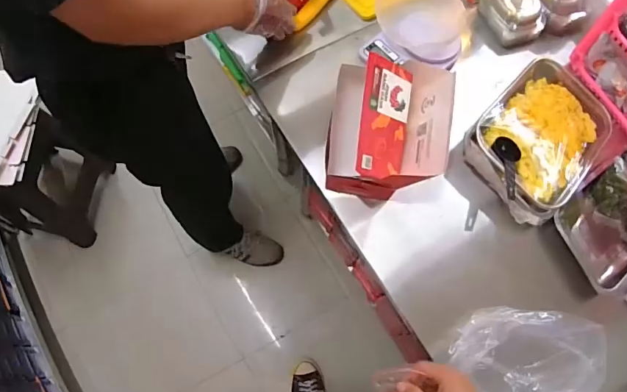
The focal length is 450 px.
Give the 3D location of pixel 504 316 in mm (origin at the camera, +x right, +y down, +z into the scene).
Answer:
(300, 187, 646)

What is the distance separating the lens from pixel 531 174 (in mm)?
746

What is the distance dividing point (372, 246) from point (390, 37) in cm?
38.9

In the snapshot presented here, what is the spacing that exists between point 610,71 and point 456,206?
473 mm

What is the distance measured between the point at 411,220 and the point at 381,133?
7.36 inches

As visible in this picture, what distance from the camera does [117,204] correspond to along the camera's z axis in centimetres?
159.8

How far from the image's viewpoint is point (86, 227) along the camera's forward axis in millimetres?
1510

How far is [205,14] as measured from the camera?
614mm

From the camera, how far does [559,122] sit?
0.768 metres

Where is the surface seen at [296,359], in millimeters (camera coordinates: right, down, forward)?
(-57, 530, 1398)

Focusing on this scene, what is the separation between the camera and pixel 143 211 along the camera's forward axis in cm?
157.9

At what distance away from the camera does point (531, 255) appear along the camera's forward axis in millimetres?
748

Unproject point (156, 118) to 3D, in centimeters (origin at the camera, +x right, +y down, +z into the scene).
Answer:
(-31.2, -15.5, 85.2)

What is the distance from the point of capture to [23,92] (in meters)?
1.092

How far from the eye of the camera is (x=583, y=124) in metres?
0.774
